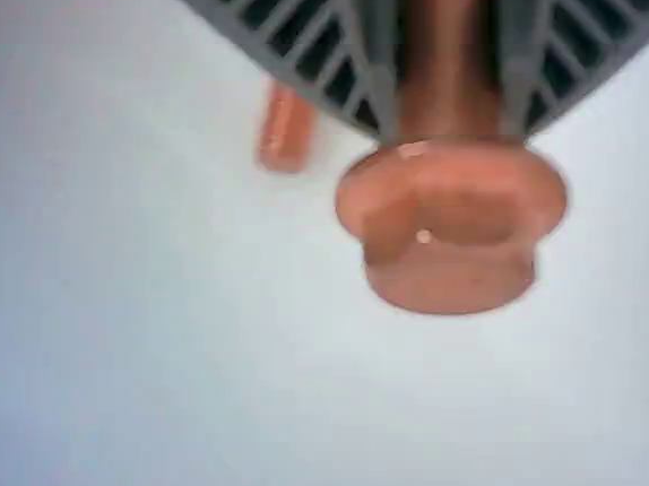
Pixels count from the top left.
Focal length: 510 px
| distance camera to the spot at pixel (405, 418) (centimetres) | 22.7 |
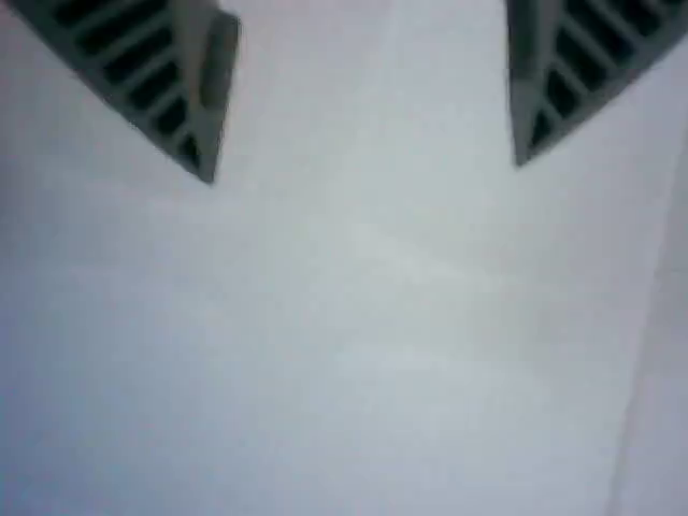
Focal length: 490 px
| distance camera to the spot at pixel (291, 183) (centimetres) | 19.6 |
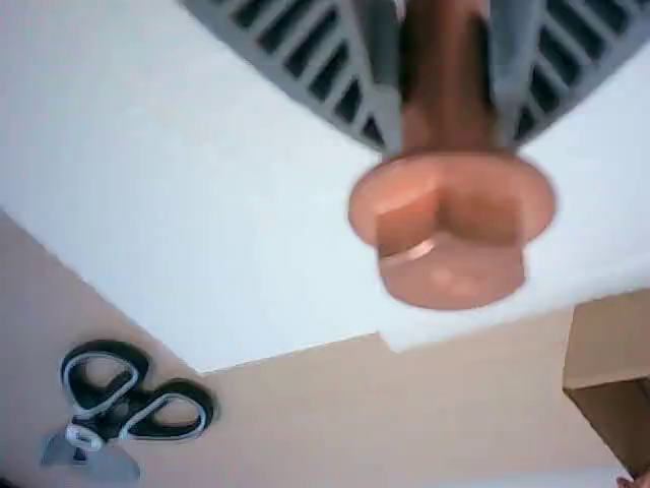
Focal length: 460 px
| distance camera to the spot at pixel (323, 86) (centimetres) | 7.8 |
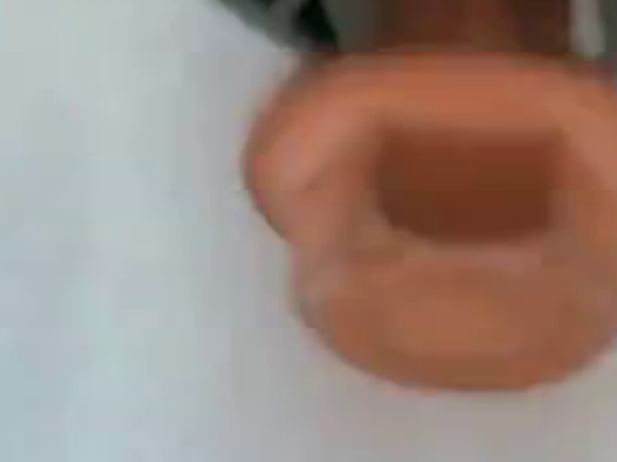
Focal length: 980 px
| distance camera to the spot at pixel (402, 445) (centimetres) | 13.3 |
